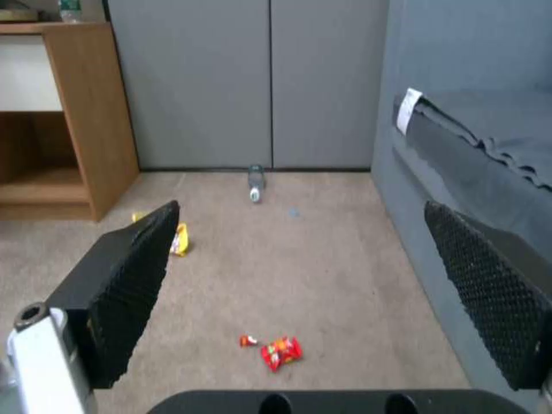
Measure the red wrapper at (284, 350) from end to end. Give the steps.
Physical span ≈ 7.4 cm
Opposite edges: (264, 361), (298, 343)
Span in pixels = √((298 - 264)² + (361 - 343)²) = 38 px
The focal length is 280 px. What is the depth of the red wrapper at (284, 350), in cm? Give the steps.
Distance from the camera = focal length × physical span / span in pixels = 280 × 7.4 / 38 = 54.5 cm
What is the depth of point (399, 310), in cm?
64.6
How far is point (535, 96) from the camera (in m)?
0.72
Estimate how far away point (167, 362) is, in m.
0.55
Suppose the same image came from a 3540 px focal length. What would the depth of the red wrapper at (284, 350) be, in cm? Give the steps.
Distance from the camera = focal length × physical span / span in pixels = 3540 × 7.4 / 38 = 689.4 cm
